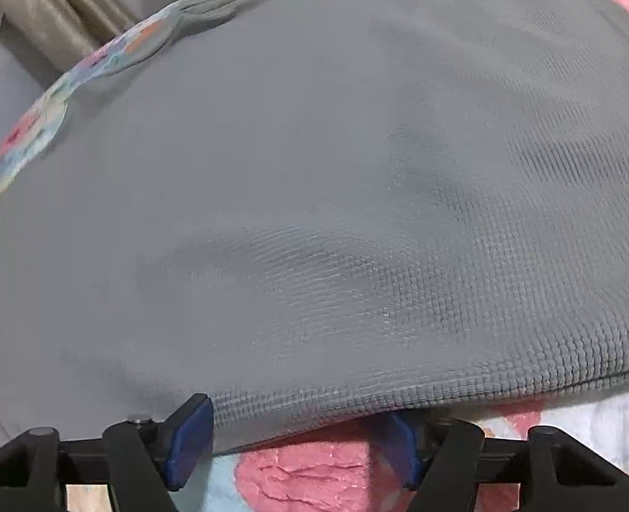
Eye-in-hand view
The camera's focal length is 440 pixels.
From the viewpoint of this photo, the spot at pixel 157,331 is 20 centimetres away.
From the viewpoint of this photo, the spot at pixel 65,0 is 116 centimetres away.
From the viewpoint of this photo, the spot at pixel 587,368 is 11 centimetres away.
From the viewpoint of this photo, the spot at pixel 208,49 is 43 centimetres away.
From the viewpoint of this photo, the spot at pixel 448,336 is 14 centimetres away.
